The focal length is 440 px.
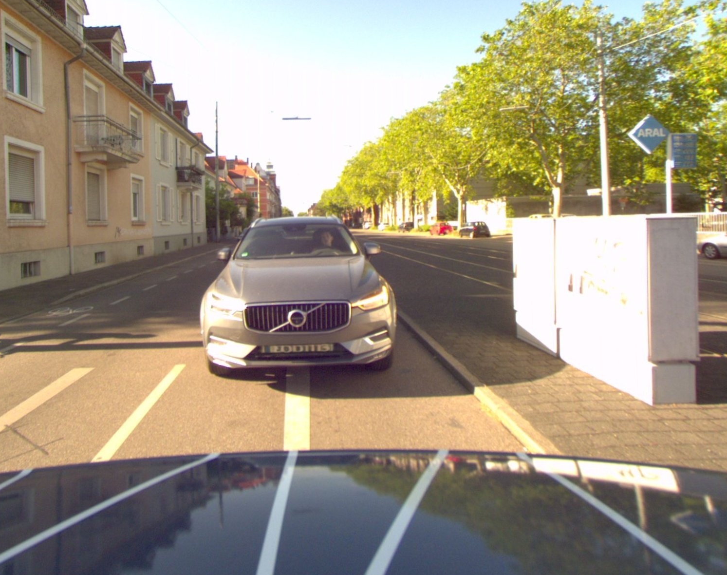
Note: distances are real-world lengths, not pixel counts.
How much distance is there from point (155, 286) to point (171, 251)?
1269 cm

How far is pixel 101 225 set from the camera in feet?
47.9

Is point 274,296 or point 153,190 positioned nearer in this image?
point 274,296

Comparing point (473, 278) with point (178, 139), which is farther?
point (178, 139)

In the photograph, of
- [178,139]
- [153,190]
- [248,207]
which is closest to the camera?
[153,190]

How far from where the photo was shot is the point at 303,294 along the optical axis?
415cm

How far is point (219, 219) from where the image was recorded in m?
36.8

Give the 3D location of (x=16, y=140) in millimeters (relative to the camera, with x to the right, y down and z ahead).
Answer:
(-8928, -3691, 9745)

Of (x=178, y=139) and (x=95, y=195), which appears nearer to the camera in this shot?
(x=95, y=195)

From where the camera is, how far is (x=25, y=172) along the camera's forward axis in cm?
1055

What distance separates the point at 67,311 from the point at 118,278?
15.3 ft

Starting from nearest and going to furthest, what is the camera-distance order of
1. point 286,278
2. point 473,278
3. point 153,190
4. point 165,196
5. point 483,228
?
point 286,278 < point 473,278 < point 153,190 < point 165,196 < point 483,228

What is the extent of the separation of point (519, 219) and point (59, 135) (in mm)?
37435

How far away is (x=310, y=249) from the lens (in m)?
7.32

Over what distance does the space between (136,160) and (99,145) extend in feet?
4.55

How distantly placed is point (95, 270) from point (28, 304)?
5991mm

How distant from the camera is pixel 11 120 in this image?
9501mm

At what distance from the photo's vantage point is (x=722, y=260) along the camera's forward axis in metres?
18.6

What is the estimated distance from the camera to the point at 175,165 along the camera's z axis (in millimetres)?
24268

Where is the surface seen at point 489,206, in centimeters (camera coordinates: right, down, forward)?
(1291, -881, 4945)

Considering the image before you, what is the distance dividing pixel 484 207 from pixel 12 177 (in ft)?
155

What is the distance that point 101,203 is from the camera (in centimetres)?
1503

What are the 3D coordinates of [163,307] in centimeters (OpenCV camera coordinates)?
(-435, 44, 909)
